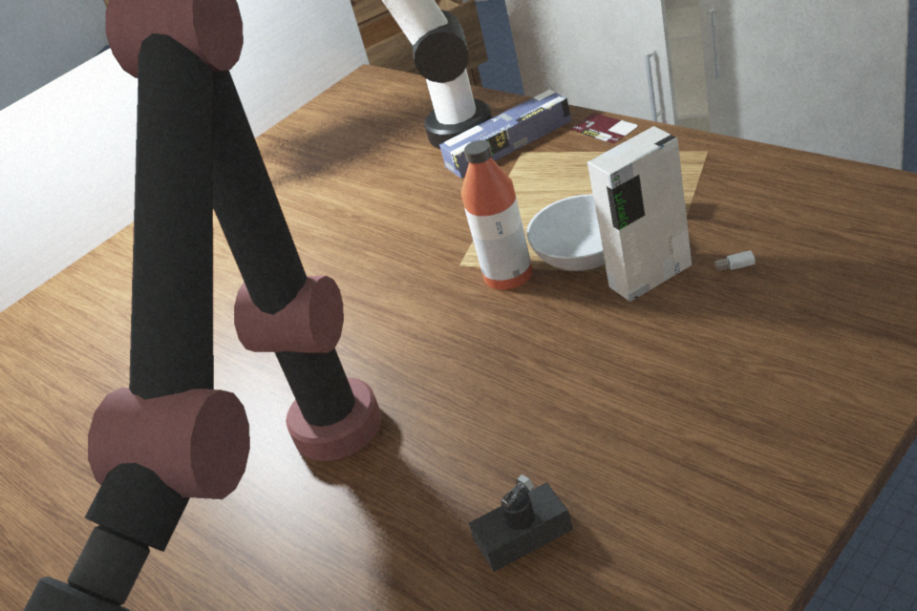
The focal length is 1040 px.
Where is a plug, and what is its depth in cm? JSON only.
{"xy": [735, 261], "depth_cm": 120.3}
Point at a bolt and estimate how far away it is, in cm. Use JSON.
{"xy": [518, 491], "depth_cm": 93.7}
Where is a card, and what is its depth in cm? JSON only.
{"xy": [604, 128], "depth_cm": 152.0}
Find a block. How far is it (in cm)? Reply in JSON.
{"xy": [524, 541], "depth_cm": 95.2}
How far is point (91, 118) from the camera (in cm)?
152.6
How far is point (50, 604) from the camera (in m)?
0.669
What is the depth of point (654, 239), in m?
1.180
